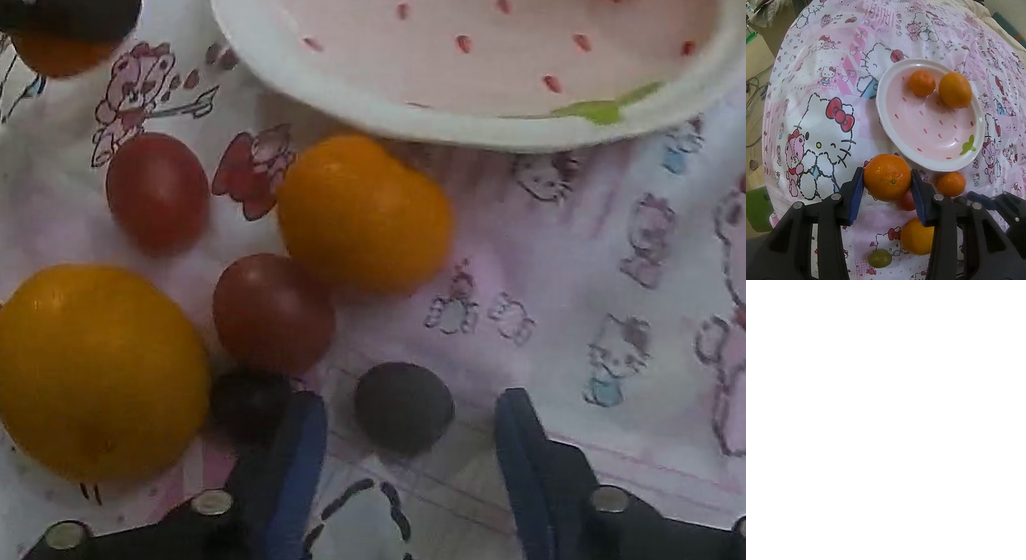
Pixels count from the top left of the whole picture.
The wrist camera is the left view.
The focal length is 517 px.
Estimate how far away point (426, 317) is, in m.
0.14
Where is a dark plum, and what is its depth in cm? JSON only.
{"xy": [403, 405], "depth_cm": 12.5}
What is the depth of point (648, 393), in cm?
11.7
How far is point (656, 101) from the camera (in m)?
0.12
